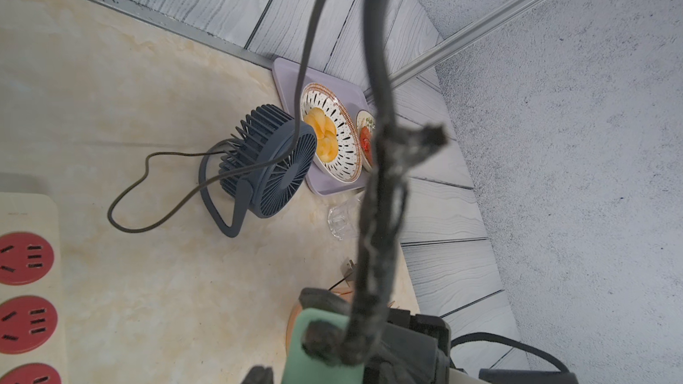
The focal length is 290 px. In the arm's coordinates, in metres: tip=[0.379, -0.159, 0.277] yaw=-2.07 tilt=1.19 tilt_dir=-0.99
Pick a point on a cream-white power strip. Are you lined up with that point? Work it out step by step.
Cream-white power strip: at (19, 337)
Where the gripper would land if it went straight down: (82, 373)
Gap right in the picture ≈ -0.050 m
Gap up in the picture ≈ 0.021 m
Picture right, in the arm's axes = (cos(yaw), sin(yaw)) = (cos(-2.07), sin(-2.07)) = (-0.479, -0.878)
Picture up, in the arm's axes = (-sin(yaw), cos(yaw)) = (0.878, -0.479)
Move = gap right × picture right + gap up × picture up = -0.050 × (-0.479, -0.878) + 0.021 × (0.878, -0.479) = (0.042, 0.034) m
New position = tip + move = (0.379, -0.159) + (0.042, 0.034) = (0.421, -0.125) m
Length of the move = √(0.042² + 0.034²) = 0.054 m
Lined up (within 0.02 m)? 0.054 ≥ 0.02, so no
